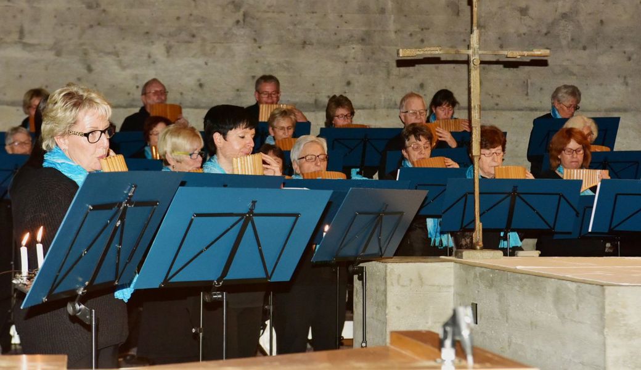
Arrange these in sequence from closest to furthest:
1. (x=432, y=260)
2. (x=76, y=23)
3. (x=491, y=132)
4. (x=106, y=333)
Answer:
(x=106, y=333) → (x=432, y=260) → (x=491, y=132) → (x=76, y=23)

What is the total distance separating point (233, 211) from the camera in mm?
3275

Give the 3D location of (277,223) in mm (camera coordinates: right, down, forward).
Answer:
(-182, 164, 3434)

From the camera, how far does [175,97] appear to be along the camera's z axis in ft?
31.2

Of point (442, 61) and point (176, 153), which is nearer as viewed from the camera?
point (176, 153)

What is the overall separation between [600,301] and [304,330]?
2.18 m

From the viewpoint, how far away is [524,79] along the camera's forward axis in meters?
10.2

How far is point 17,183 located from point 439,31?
780 cm

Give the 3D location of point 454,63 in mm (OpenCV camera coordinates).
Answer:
(1683, -1528, 10125)

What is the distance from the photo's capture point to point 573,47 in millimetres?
10266

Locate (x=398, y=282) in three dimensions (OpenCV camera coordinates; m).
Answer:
(0.43, 0.54, 4.44)

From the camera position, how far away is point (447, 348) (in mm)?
1766

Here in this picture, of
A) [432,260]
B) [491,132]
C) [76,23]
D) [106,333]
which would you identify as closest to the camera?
[106,333]

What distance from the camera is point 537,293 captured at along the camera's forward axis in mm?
3598

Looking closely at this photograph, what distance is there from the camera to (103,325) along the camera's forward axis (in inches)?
118

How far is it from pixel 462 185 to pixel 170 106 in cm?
390

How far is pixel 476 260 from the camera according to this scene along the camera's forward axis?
168 inches

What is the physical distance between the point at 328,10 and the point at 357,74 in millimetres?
856

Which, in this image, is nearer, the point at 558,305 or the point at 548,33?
the point at 558,305

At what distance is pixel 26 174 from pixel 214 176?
1067mm

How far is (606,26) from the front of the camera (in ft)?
33.7

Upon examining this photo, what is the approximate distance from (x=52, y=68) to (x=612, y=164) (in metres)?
6.16
